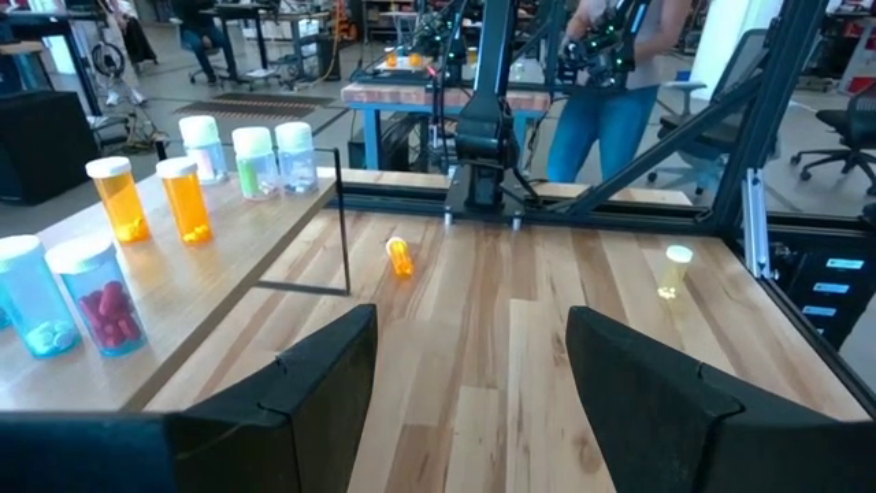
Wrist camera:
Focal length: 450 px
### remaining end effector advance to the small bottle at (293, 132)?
Approx. 336 millimetres.

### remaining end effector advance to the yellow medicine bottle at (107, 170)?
Approx. 223 millimetres.

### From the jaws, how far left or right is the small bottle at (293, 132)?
151 millimetres to the left.

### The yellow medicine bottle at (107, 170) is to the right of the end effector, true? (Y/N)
N

